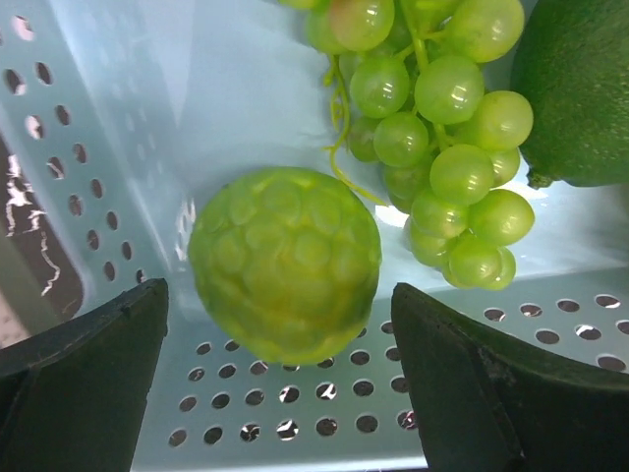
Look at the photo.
> From the camera, how far is the spot at (233, 197)?
Roughly 0.147 m.
> Give me the range from the camera to the spot at (189, 414).
Roughly 0.171 m.
> farther from camera: the spot at (524, 356) than the spot at (573, 239)? Return a boolean.
False
> Please tell me the depth of the spot at (427, 58) as seen from the camera.
Roughly 0.125 m.
> Range to the spot at (210, 250)?
Roughly 0.143 m.
> In this photo, does the spot at (484, 398) lie less than 0.06 m from the point the shot was taken from? Return a boolean.
False
